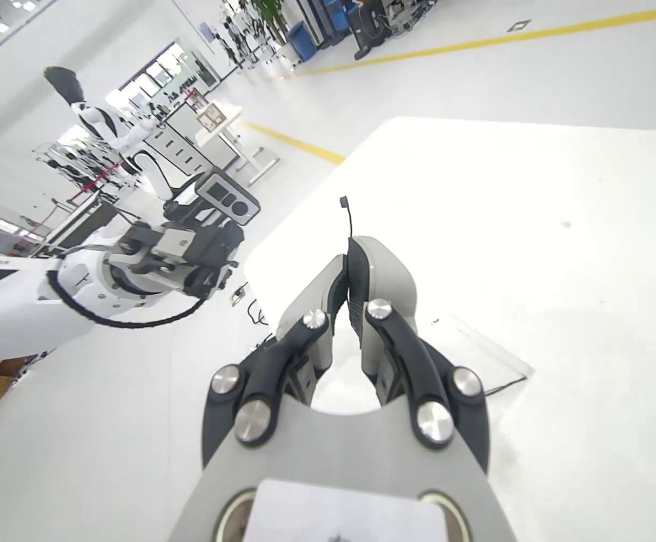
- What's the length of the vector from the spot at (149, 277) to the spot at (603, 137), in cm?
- ~59.1 centimetres
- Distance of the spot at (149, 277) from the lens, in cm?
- ~21.2 centimetres
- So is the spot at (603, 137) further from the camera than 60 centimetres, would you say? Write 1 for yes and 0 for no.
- 0
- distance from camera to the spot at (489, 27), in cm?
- ~178.7 centimetres
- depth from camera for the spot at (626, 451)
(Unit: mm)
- ~186 millimetres
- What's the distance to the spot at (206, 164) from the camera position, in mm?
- ~3117 millimetres
